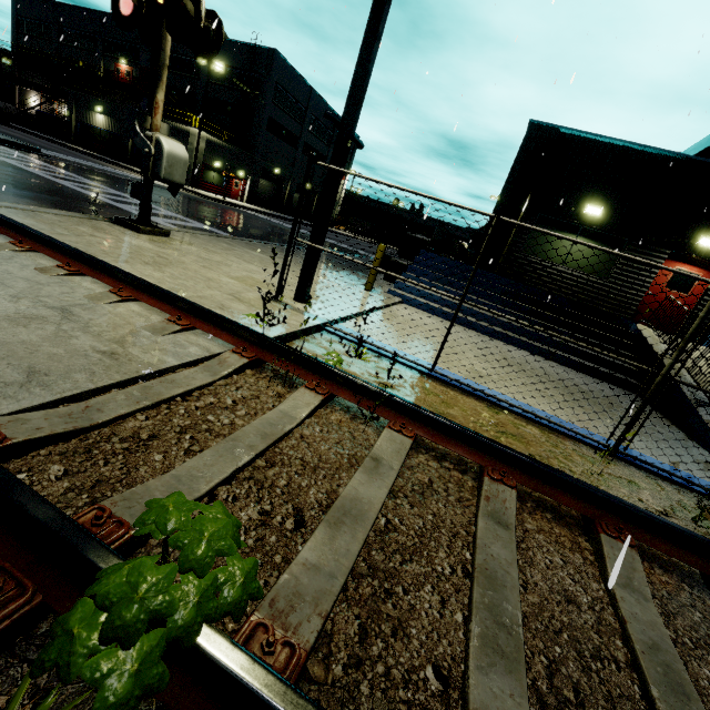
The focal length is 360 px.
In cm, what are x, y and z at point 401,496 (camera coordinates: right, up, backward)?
(29, -88, -221)

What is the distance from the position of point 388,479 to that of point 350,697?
1136 millimetres

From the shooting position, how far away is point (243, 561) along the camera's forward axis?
1057mm

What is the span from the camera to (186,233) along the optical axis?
844 centimetres

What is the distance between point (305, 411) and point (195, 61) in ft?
170

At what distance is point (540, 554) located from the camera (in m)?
2.12

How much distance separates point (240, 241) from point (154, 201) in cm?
794

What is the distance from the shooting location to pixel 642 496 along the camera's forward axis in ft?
11.5

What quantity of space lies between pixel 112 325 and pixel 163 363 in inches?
28.5

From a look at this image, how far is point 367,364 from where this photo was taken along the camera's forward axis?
14.8ft

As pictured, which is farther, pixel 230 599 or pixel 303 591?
pixel 303 591

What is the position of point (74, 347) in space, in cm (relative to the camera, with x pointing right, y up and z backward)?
(-196, 5, -248)

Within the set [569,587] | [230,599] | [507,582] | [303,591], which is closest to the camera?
[230,599]

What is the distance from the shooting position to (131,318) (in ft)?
10.5

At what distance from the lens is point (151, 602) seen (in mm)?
812

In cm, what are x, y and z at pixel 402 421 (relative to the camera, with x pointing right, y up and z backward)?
(38, -53, -284)

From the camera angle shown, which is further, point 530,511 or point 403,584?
point 530,511

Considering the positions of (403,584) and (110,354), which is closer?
(403,584)

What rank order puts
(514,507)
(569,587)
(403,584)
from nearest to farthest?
(403,584), (569,587), (514,507)

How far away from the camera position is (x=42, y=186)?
9625 mm

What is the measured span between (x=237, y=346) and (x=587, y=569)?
3.02 meters

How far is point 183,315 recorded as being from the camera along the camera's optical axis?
3.44m

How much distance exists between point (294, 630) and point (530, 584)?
136 cm
